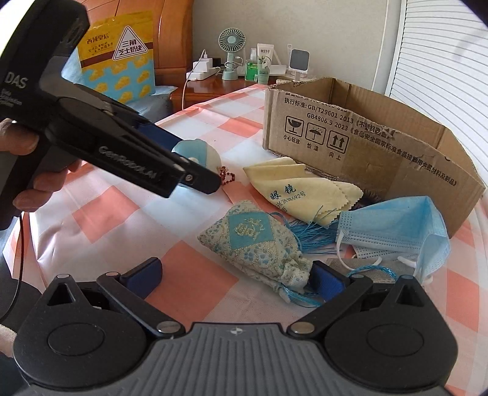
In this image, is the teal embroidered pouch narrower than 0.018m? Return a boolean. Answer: false
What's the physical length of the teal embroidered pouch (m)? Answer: 0.068m
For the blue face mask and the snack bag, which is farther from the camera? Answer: the snack bag
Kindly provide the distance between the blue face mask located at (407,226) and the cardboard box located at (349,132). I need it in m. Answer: 0.101m
